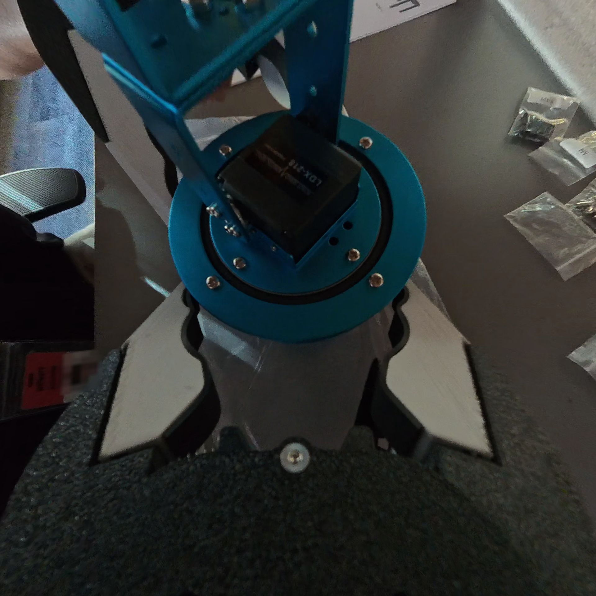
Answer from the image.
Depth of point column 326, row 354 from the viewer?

172 mm

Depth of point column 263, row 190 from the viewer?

94 mm

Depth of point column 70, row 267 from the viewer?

359 mm

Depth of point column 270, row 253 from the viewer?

113 mm

